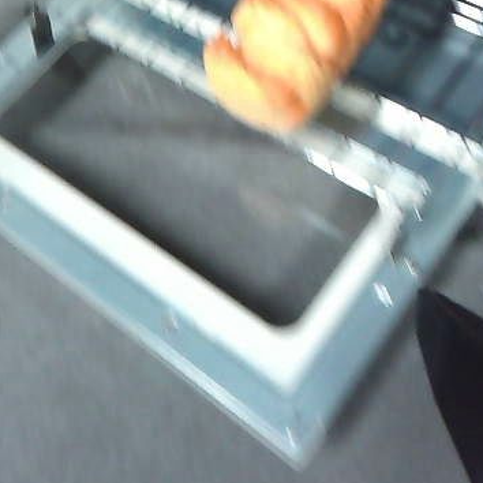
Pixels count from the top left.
In this image, the oven sits on the gripper's right.
To point straight at the bread @ <304, 22>, the robot's hand shifts in its camera picture up.
In the gripper's forward direction, the gap from the tips to the bread @ <304, 22> measures 16.8 cm.
The left/right displacement of the bread @ <304, 22> relative to the tool tip is 4.3 cm to the right.
Along the gripper's pointing direction, the oven lies ahead of the fingertips by 20.4 cm.
